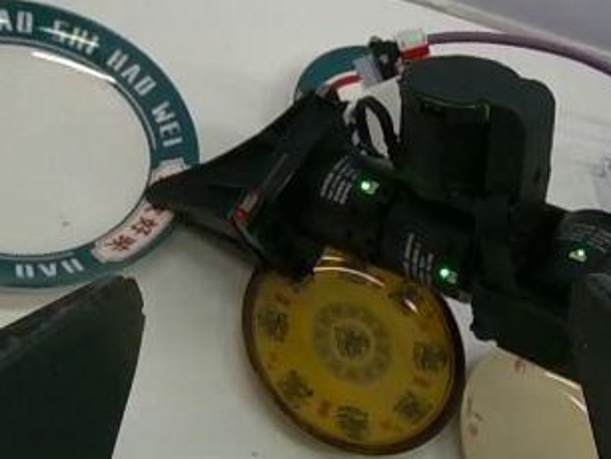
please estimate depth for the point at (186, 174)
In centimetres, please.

46.9 centimeters

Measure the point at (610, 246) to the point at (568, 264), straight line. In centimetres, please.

2.3 centimeters

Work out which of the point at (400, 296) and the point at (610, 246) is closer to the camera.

the point at (610, 246)

